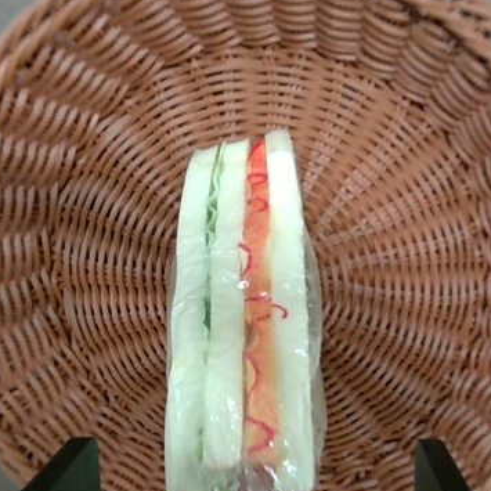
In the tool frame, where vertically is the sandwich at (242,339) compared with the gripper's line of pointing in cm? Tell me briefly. About 2.9 cm up.
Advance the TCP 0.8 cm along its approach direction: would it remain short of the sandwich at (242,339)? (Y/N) Y
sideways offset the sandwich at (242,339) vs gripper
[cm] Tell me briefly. Maybe 0.7 cm to the left.
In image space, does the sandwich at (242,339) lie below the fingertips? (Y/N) N.
